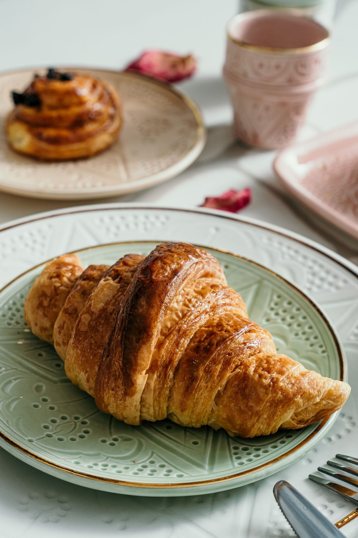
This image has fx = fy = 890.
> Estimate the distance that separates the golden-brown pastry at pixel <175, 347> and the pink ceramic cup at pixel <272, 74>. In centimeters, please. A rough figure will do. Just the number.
24
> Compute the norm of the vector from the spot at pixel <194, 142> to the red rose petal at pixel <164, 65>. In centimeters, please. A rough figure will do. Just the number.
15
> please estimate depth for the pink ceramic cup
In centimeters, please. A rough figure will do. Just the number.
56
